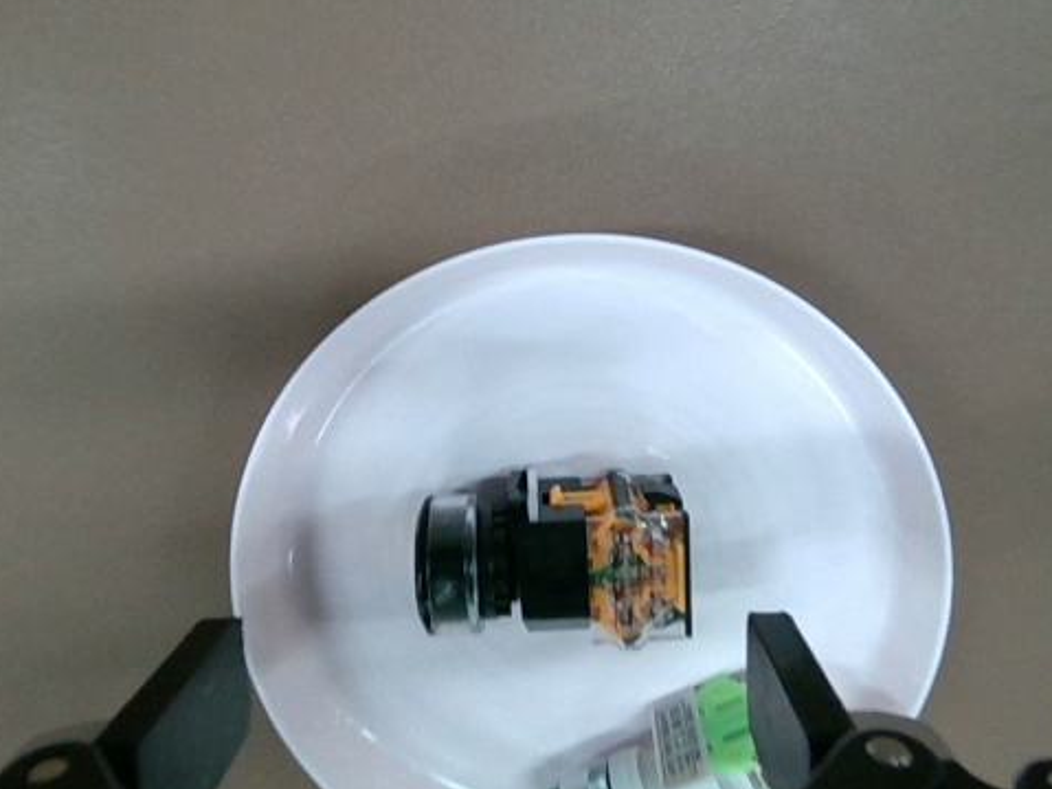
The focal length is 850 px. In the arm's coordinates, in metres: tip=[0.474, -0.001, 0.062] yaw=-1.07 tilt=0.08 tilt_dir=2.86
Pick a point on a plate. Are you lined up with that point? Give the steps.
Plate: at (594, 350)
Spot straight below the gripper: (515, 534)
Offset right in the picture ≈ 0.019 m
Offset up in the picture ≈ 0.041 m
Picture right, in the arm's axes = (cos(yaw), sin(yaw)) = (cos(-1.07), sin(-1.07)) = (0.480, -0.877)
Picture up, in the arm's axes = (-sin(yaw), cos(yaw)) = (0.877, 0.480)
Move = offset right × picture right + offset up × picture up = 0.019 × (0.480, -0.877) + 0.041 × (0.877, 0.480) = (0.045, 0.003) m
New position = tip + move = (0.474, -0.001) + (0.045, 0.003) = (0.519, 0.002) m
Distance to move = √(0.045² + 0.003²) = 0.045 m
Lined up (within 0.02 m)? 0.045 ≥ 0.02, so no
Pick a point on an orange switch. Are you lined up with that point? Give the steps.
Orange switch: at (561, 561)
Spot straight below the gripper: (515, 534)
Offset right in the picture ≈ 0.011 m
Offset up in the picture ≈ -0.007 m
Picture right, in the arm's axes = (cos(yaw), sin(yaw)) = (cos(-1.07), sin(-1.07)) = (0.480, -0.877)
Picture up, in the arm's axes = (-sin(yaw), cos(yaw)) = (0.877, 0.480)
Move = offset right × picture right + offset up × picture up = 0.011 × (0.480, -0.877) + (-0.007) × (0.877, 0.480) = (-0.001, -0.013) m
New position = tip + move = (0.474, -0.001) + (-0.001, -0.013) = (0.473, -0.014) m
Distance to move = √((-0.001)² + (-0.013)²) = 0.013 m
Lined up (within 0.02 m)? 0.013 < 0.02, so yes
